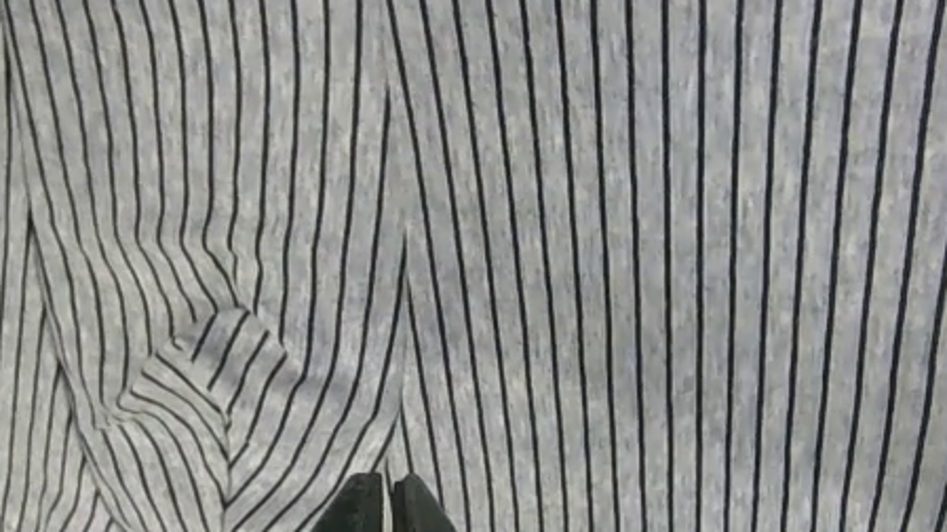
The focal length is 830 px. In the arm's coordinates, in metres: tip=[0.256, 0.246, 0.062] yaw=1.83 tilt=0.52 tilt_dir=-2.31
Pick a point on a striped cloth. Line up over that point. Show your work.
Striped cloth: pixel (608, 199)
Going straight down, the gripper lands at: (452, 375)
Gap right in the image ≈ 0.031 m
Gap up in the image ≈ 0.043 m
Image right, in the arm's axes = (cos(yaw), sin(yaw)) = (cos(1.83), sin(1.83)) = (-0.256, 0.967)
Image up, in the arm's axes = (-sin(yaw), cos(yaw)) = (-0.967, -0.256)
Move = gap right × image right + gap up × image up = 0.031 × (-0.256, 0.967) + 0.043 × (-0.967, -0.256) = (-0.050, 0.019) m
Target = tip + move = (0.256, 0.246) + (-0.050, 0.019) = (0.206, 0.265) m
Distance to move = √((-0.050)² + 0.019²) = 0.053 m
Lined up before moving (within 0.02 m)? 0.053 ≥ 0.02, so no
